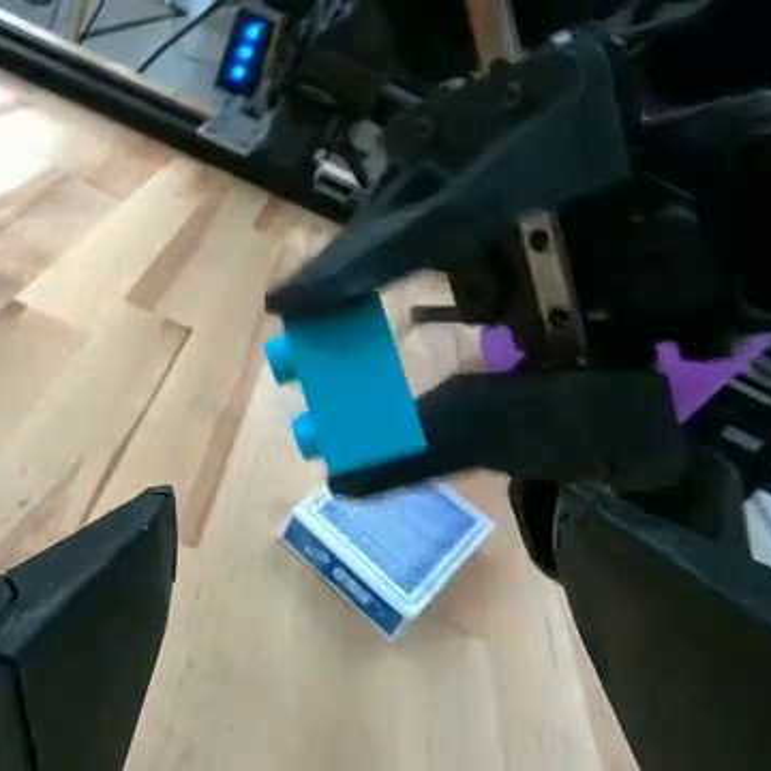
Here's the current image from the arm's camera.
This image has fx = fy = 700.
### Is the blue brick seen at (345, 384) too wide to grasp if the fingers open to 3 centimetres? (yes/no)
No

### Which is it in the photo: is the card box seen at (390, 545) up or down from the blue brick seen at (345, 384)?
down

